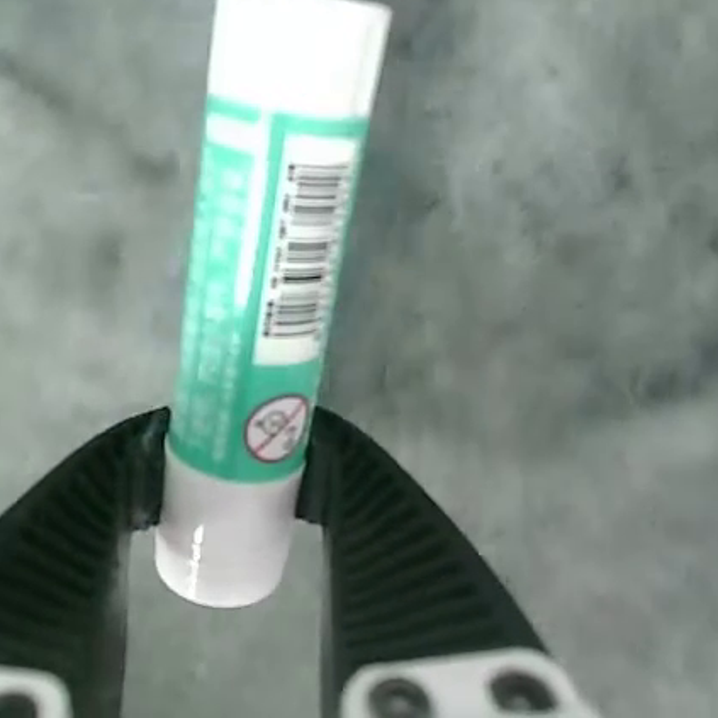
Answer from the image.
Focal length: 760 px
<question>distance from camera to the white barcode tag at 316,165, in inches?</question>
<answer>3.6 inches</answer>
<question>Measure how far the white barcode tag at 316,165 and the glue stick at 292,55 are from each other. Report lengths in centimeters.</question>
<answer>1.3 centimeters</answer>
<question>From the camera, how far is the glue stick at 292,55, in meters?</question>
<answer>0.087 meters</answer>
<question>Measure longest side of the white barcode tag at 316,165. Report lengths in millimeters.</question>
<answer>30 millimeters</answer>
